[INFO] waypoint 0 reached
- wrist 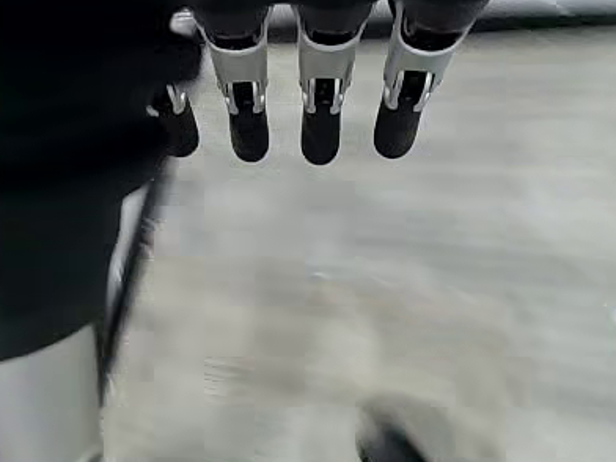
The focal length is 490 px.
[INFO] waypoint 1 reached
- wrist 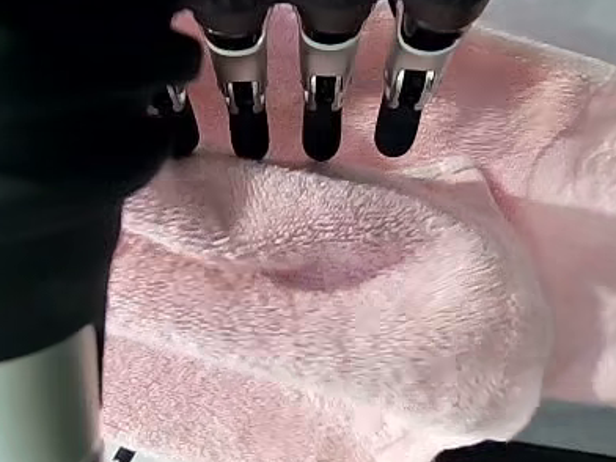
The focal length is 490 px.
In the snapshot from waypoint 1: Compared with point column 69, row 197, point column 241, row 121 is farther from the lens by 3.5 inches.
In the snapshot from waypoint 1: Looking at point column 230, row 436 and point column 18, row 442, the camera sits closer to point column 18, row 442.
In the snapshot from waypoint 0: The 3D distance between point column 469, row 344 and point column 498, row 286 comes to 3.3 inches.
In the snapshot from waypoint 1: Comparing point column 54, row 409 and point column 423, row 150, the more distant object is point column 423, row 150.
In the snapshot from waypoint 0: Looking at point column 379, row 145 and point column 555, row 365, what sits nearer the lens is point column 379, row 145.
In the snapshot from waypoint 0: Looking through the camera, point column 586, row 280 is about 23.9 inches away.
